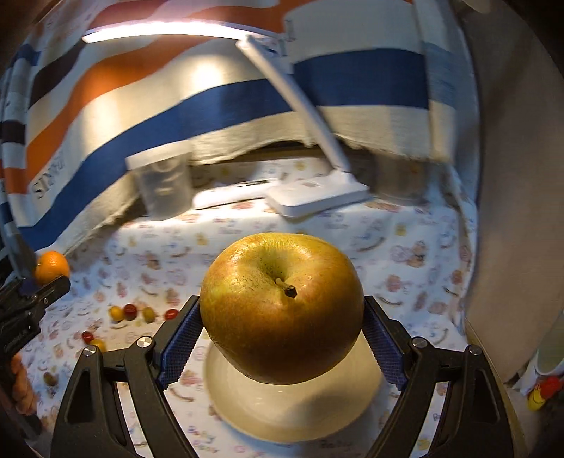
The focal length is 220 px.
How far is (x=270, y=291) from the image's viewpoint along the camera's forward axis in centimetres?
8.2

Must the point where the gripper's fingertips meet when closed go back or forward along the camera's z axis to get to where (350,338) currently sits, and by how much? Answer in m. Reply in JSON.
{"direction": "back", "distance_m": 0.045}

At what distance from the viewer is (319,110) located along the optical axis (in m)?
0.222

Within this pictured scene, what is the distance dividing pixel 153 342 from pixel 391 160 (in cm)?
30.1

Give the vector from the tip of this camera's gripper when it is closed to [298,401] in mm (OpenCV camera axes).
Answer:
(15, 130, 45)

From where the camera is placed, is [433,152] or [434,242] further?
[434,242]

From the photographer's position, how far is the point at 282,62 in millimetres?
192

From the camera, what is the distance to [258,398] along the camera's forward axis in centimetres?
18.0

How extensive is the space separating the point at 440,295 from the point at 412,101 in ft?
0.936

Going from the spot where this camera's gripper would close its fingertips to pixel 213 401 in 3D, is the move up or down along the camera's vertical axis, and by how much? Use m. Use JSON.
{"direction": "down", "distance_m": 0.122}

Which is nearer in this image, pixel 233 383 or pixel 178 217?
pixel 233 383

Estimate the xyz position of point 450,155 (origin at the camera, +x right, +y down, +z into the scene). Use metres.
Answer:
(0.159, -0.078, 0.148)

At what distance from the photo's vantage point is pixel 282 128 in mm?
317

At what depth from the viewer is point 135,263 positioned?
1.005 feet

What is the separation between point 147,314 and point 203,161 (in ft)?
0.846

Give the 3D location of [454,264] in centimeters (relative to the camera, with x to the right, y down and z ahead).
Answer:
(26.9, 4.2, 25.7)

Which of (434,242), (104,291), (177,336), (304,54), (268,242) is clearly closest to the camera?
(177,336)

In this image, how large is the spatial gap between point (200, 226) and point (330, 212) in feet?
0.545

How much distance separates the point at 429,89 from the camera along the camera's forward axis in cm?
13.3

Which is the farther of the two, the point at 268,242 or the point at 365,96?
the point at 365,96

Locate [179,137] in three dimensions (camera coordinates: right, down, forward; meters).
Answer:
(-0.167, -0.163, 0.298)

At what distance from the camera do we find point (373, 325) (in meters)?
0.089

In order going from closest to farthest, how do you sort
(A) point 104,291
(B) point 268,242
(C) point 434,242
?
(B) point 268,242 < (C) point 434,242 < (A) point 104,291

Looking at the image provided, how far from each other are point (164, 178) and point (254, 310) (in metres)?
0.265

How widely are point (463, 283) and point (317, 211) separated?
0.830ft

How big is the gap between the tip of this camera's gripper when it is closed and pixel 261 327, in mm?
55

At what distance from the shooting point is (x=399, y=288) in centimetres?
26.2
